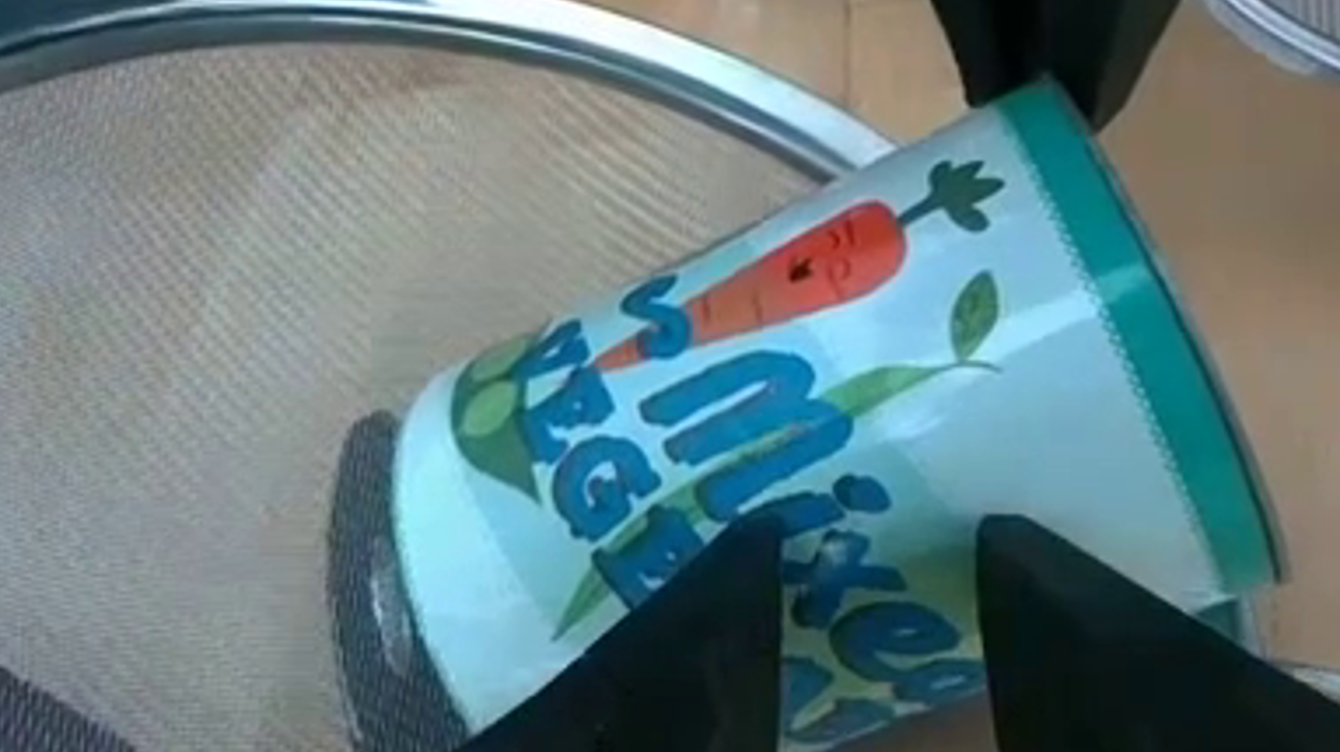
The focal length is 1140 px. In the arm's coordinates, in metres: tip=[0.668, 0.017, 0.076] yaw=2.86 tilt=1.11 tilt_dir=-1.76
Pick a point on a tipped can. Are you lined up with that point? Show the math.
Tipped can: at (834, 421)
Going straight down, the gripper lands at: (879, 567)
Offset right in the image: about -0.003 m
Offset up in the image: about 0.010 m
Image right, in the arm's axes = (cos(yaw), sin(yaw)) = (cos(2.86), sin(2.86)) = (-0.961, 0.278)
Image up, in the arm's axes = (-sin(yaw), cos(yaw)) = (-0.278, -0.961)
Move = offset right * image right + offset up * image up = -0.003 * (-0.961, 0.278) + 0.010 * (-0.278, -0.961) = (0.000, -0.010) m
Target = tip + move = (0.668, 0.017) + (0.000, -0.010) = (0.668, 0.007) m
Length of the move = sqrt(0.000^2 + (-0.010)^2) = 0.010 m
Lined up (within 0.02 m)? 0.010 < 0.02, so yes
